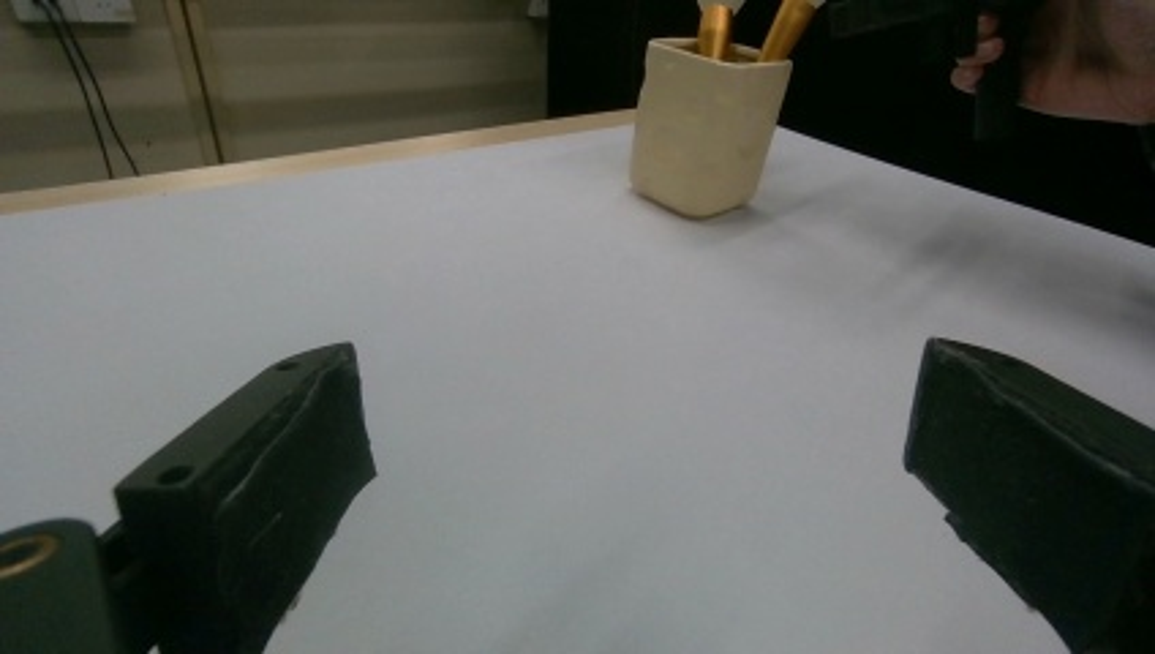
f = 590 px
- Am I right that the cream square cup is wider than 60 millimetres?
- Yes.
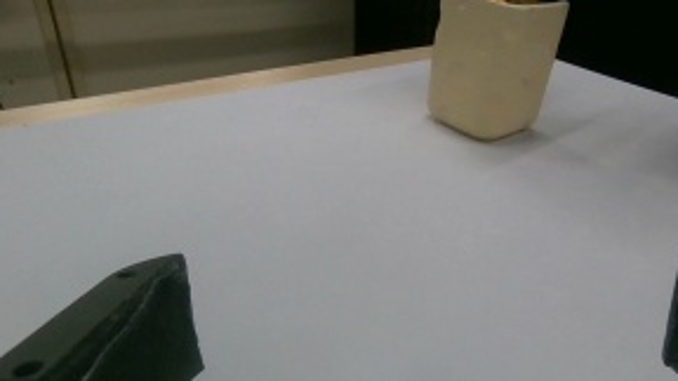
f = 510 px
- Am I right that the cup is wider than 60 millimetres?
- Yes.
